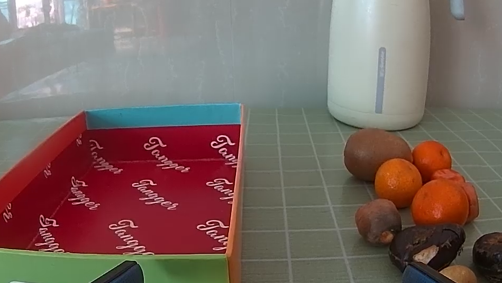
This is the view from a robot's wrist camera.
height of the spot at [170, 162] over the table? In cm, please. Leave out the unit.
0.0
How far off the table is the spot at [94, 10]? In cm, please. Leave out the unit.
15.1
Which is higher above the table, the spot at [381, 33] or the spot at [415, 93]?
spot at [381, 33]
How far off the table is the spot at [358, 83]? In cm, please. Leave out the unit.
5.4
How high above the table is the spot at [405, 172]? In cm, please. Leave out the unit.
3.0
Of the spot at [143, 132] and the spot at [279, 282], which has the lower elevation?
spot at [279, 282]
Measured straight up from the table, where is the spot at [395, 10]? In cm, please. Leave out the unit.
14.2
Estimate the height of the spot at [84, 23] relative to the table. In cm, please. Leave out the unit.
13.2
